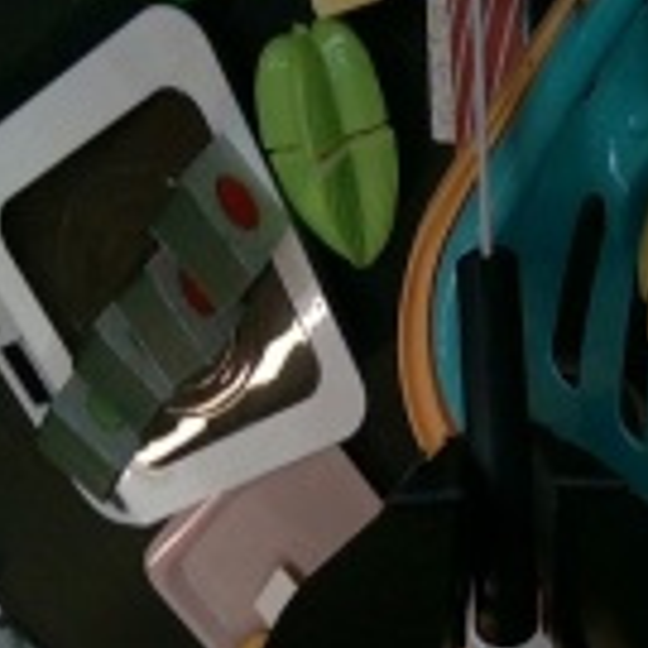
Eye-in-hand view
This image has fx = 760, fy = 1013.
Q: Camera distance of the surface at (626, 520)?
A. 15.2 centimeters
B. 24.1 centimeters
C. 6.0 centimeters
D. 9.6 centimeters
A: D
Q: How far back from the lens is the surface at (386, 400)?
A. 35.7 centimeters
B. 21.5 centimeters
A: A
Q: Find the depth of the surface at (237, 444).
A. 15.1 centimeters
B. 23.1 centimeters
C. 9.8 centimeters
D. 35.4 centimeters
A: D
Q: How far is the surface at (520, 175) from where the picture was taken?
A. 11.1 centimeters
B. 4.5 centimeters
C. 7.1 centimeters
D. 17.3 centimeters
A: D
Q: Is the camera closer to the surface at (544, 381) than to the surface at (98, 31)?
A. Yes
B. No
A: A
